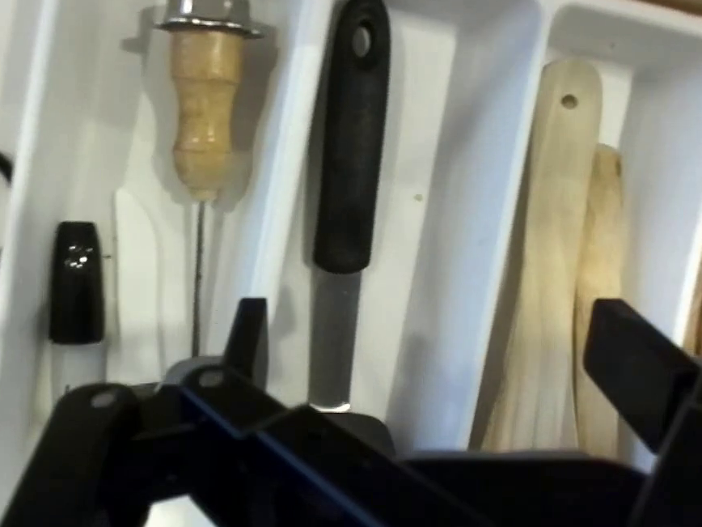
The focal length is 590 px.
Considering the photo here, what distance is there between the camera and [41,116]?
0.228 m

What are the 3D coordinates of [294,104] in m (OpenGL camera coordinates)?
(-0.025, 0.069, -0.256)

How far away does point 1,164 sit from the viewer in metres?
0.247

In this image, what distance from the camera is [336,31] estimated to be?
261 mm

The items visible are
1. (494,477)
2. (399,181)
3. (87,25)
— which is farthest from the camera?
(399,181)

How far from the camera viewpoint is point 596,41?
11.47 inches

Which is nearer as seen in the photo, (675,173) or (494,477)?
(494,477)

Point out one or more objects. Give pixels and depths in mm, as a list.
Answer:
- black-handled utensil [348,204]: 265 mm
- white divider [508,228]: 257 mm

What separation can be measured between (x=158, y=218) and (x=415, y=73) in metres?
0.141

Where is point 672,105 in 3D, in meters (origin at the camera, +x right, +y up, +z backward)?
(0.154, 0.076, -0.295)

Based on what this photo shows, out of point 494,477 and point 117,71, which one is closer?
point 494,477

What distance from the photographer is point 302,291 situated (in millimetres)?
281

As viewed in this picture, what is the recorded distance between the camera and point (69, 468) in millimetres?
88

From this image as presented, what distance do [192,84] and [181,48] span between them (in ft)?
0.053

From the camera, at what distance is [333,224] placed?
0.265 metres

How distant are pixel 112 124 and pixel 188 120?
36 millimetres

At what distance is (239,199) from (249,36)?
7.4 cm

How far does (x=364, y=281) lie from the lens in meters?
0.287
